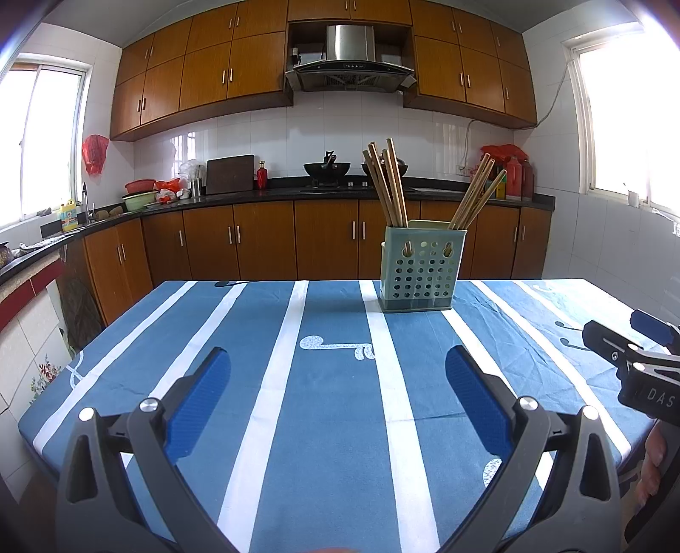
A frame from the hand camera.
the depth at the point at (518, 303), in meters?

Approx. 0.441 m

Under 0.21 m from the camera, the point at (349, 358)? (yes/no)

No

Distance between the point at (518, 303) and the point at (401, 83) please
Answer in meters.

Approx. 1.824 m

So how far away from us is the point at (243, 297) in this picture, in meters?

Approx. 0.474 m

Can you tell how far the point at (205, 294) is from the camera, in meters?

Approx. 0.482 m

From the camera, how far is the point at (401, 83), in meters?

Approx. 1.497 m

the depth at the point at (417, 475), in meters?

Approx. 0.161 m

Compute the depth of the point at (191, 181) in camera coordinates. Answer in meters.

Approx. 1.809 m

